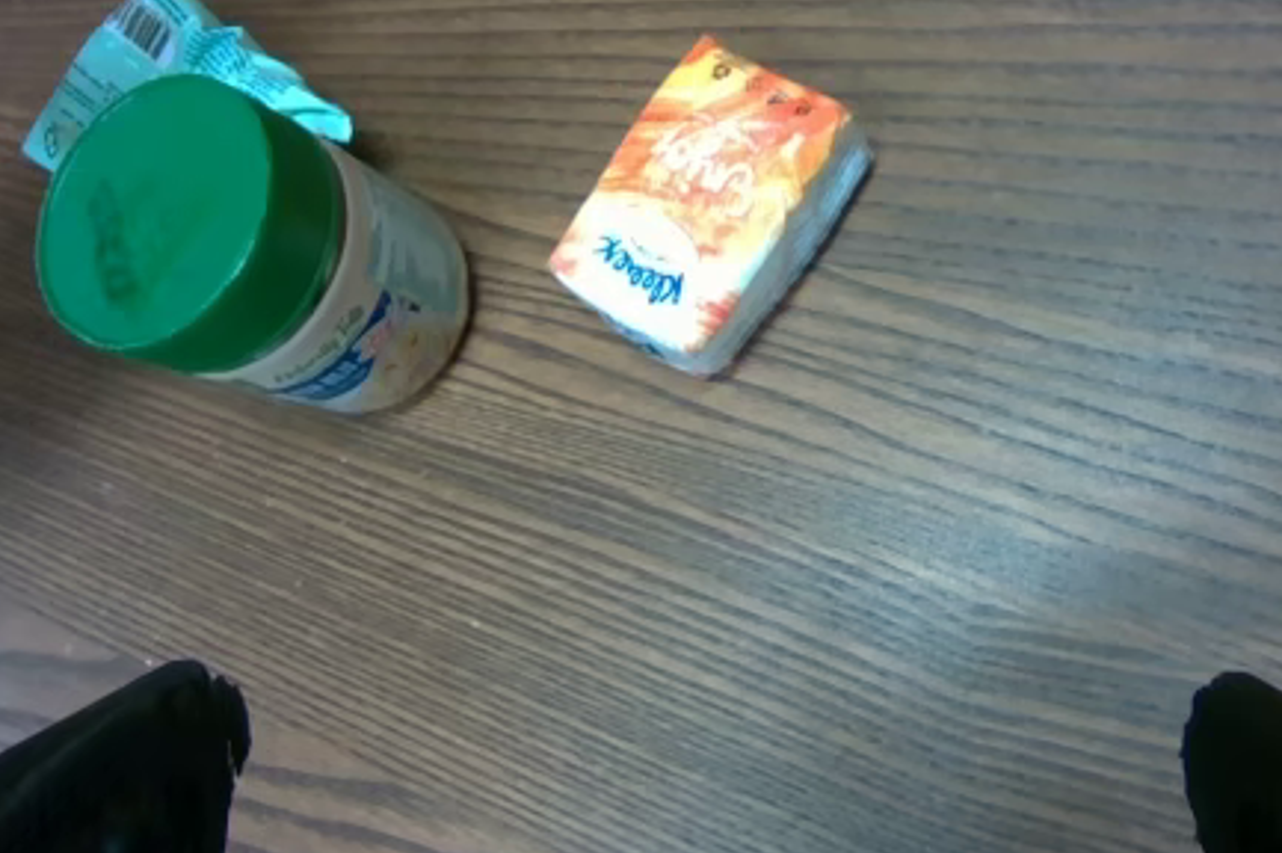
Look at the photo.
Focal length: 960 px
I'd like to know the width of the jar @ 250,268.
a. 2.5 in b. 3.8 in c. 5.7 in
a
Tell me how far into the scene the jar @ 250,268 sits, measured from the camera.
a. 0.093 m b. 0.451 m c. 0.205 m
c
